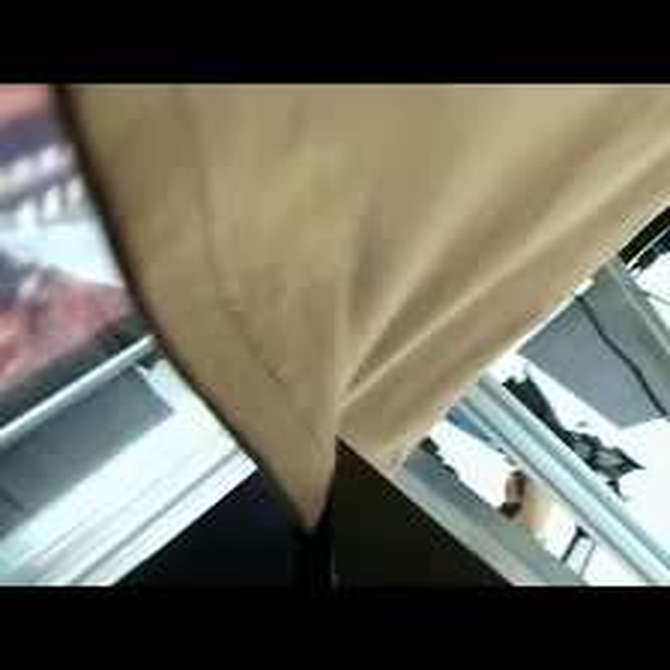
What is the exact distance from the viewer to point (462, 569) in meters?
0.12

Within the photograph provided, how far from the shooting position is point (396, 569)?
4.53 inches

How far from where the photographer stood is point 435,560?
4.62 inches
